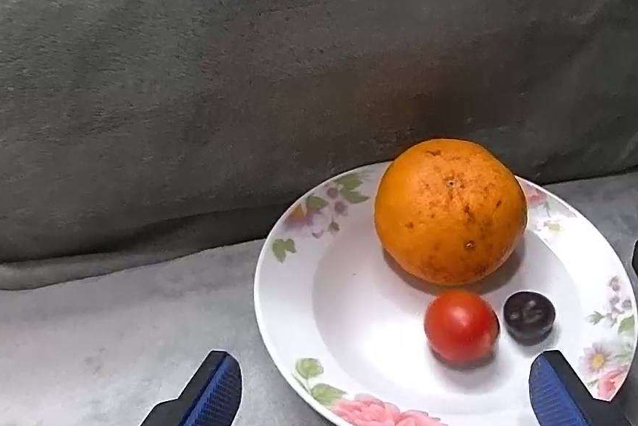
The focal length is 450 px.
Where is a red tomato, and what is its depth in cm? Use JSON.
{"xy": [461, 325], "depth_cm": 17.9}
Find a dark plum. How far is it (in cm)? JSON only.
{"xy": [530, 313], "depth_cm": 19.7}
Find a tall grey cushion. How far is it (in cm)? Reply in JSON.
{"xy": [247, 42], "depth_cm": 17.4}
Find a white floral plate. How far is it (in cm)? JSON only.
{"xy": [320, 305], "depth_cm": 20.3}
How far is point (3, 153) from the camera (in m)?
0.16
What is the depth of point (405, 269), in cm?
21.7
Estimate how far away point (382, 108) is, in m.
0.22
